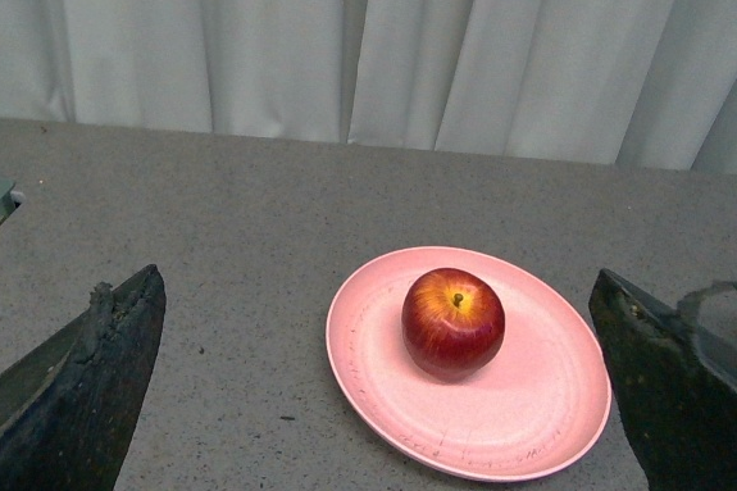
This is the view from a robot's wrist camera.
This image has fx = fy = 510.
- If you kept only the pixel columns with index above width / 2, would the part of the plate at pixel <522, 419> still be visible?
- Yes.
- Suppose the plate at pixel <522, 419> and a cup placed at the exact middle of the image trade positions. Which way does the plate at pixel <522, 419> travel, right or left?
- Left.
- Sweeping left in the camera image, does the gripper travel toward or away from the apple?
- Away from.
